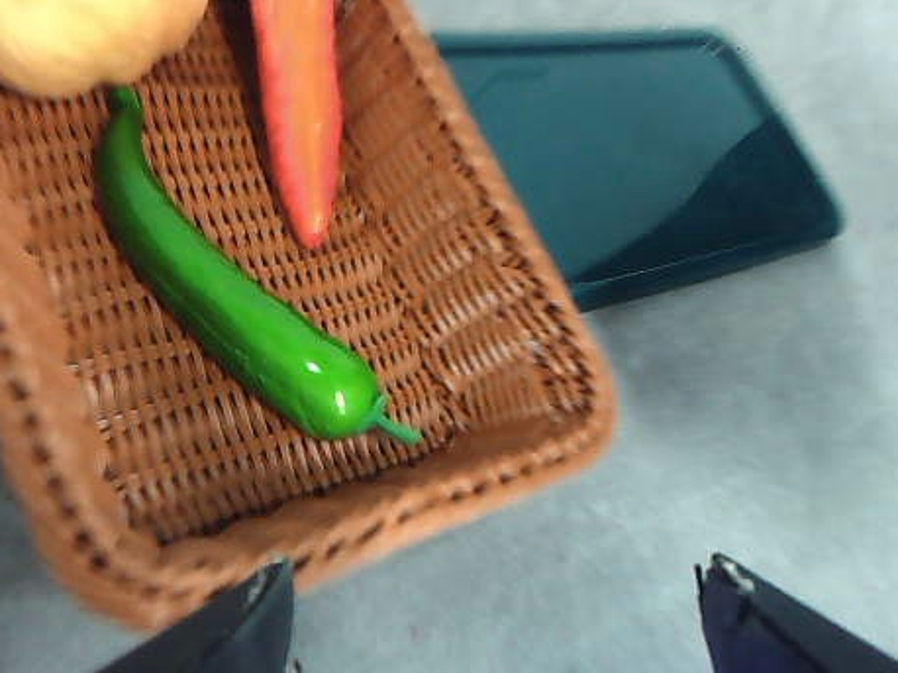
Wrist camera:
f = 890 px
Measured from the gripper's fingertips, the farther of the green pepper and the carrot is the carrot.
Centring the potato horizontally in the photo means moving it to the right.
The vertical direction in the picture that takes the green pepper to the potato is up.
